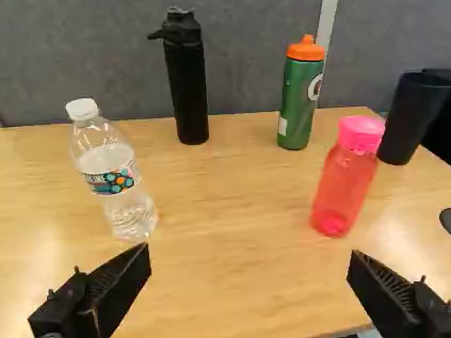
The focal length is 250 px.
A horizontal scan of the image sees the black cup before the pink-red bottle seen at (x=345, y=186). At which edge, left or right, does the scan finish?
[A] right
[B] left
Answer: B
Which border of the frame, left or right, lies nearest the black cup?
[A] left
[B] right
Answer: B
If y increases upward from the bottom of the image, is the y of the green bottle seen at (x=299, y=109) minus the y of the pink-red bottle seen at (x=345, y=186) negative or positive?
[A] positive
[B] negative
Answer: A
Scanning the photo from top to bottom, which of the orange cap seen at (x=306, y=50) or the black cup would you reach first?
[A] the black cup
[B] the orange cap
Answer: B
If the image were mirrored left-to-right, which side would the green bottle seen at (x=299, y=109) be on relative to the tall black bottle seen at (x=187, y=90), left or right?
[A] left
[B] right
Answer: A
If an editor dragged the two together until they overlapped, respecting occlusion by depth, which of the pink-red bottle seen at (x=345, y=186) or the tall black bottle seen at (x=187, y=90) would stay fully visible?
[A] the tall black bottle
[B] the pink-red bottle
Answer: B
